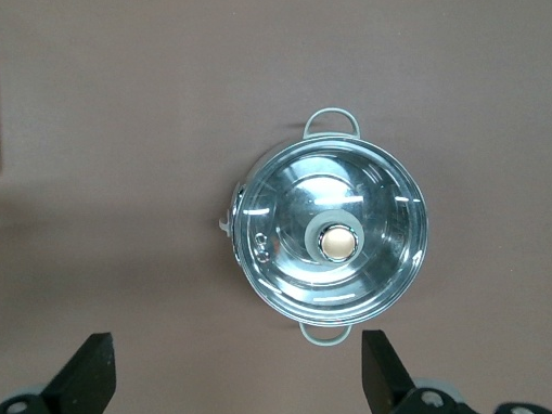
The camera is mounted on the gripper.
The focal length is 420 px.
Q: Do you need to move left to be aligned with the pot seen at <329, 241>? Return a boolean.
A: false
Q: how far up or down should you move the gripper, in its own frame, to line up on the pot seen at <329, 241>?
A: 0.040 metres down
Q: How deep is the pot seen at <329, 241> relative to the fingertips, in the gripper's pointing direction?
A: 0.314 metres
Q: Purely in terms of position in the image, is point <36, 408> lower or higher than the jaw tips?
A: lower
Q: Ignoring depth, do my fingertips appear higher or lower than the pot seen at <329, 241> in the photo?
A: lower
